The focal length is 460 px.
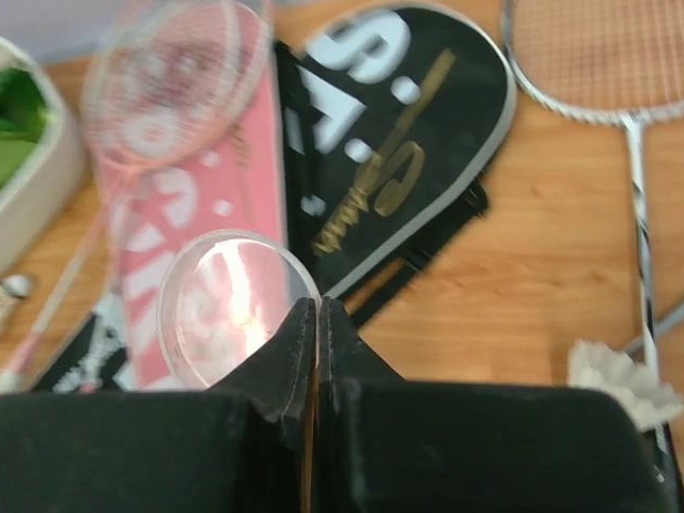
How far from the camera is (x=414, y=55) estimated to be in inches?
17.12

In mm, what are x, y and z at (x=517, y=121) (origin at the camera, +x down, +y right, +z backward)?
(-119, 154, -409)

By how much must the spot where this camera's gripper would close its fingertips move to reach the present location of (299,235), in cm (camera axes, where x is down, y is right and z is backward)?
(-3.6, -2.5, -26.9)

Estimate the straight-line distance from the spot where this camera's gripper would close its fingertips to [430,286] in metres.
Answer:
0.258

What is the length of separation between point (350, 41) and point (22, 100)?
372 millimetres

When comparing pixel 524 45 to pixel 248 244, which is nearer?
pixel 248 244

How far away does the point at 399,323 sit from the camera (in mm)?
390

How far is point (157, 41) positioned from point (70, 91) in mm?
172

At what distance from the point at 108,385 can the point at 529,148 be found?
450 mm

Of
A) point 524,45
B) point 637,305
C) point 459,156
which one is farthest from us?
point 524,45

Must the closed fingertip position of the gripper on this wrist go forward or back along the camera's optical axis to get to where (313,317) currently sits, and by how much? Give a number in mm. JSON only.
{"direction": "back", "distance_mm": 25}

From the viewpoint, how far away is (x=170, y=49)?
0.520m

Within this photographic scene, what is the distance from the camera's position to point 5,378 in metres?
0.441

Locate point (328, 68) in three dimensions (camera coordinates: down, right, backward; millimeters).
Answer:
(-190, -14, -462)

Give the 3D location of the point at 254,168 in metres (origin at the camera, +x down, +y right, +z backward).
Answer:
(-0.086, -0.085, -0.443)

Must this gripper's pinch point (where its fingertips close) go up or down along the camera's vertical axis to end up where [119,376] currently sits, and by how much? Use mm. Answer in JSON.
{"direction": "down", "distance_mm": 101}

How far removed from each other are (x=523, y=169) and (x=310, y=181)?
0.188m

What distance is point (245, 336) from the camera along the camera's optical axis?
0.526ft

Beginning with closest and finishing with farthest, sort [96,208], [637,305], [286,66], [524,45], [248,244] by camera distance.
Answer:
[248,244] < [637,305] < [524,45] < [286,66] < [96,208]

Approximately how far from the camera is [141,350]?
42.3 centimetres

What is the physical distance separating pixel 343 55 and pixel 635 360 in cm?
36.7

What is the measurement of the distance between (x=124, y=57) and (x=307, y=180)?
30.2 centimetres

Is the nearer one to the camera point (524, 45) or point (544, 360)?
point (544, 360)

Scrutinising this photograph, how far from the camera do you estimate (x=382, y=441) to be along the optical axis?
0.104 feet

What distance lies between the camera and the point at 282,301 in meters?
0.157

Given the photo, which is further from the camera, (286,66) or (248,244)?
(286,66)

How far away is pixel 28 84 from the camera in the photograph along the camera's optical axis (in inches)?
19.52
